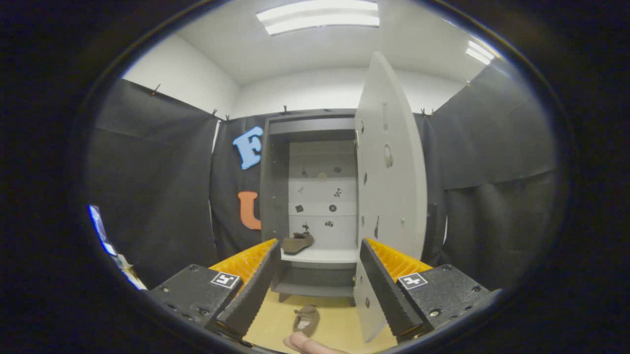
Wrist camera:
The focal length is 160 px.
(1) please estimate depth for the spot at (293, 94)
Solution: 187.0 centimetres.
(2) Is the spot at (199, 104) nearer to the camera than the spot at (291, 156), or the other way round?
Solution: The spot at (291, 156).
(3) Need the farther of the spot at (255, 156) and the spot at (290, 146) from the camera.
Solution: The spot at (255, 156).
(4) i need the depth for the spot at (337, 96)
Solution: 176.6 centimetres.
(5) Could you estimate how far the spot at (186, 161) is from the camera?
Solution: 85.1 centimetres.
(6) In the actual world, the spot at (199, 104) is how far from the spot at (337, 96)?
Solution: 176.6 centimetres.
